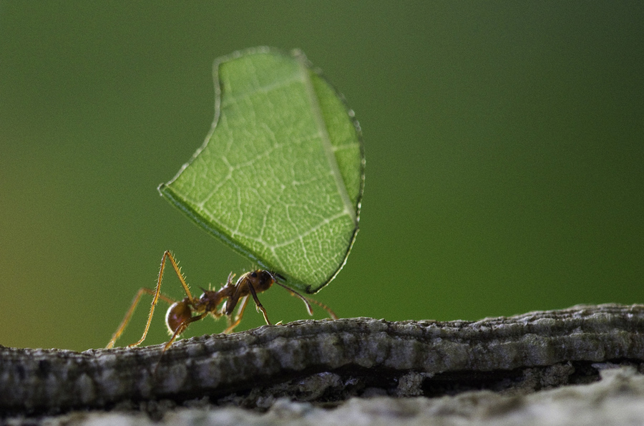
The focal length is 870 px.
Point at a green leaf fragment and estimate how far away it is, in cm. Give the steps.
Position in the image: (277, 168)
Edges: (255, 50), (303, 291)
Size in pixels = sqrt((303 - 255)^2 + (291 - 50)^2) = 246 px
Physical size ≈ 1.5 cm
Distance from the camera = focal length * physical size / size in pixels = 870 * 1.5 / 246 = 5.3 cm
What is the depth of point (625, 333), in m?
0.051
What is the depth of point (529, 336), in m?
0.050
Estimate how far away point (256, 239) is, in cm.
5.6
